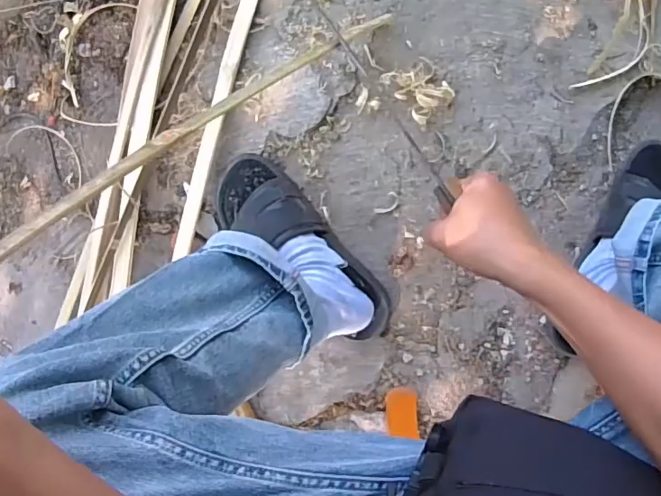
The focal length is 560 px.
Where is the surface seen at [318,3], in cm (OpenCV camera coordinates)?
(-1.4, -31.4, 66.7)

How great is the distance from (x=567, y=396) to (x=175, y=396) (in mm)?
510

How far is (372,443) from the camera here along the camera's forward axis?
0.412m

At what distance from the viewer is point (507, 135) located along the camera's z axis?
0.648 m

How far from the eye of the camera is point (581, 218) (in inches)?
25.22

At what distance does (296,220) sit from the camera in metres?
0.663

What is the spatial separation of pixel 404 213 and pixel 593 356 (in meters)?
0.360

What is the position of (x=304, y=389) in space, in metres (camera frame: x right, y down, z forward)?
(-0.035, 0.189, 0.728)

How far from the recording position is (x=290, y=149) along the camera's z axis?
0.701 meters

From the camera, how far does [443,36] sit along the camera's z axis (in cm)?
64.7

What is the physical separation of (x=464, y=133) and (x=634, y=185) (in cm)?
21.7

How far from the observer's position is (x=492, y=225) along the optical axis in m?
0.415

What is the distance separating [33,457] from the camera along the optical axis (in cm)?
21.0

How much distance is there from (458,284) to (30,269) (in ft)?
2.124

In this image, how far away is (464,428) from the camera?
0.352 m

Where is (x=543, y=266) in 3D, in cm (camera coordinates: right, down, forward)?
(15.6, 1.3, 38.7)

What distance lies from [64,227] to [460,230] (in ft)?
2.031
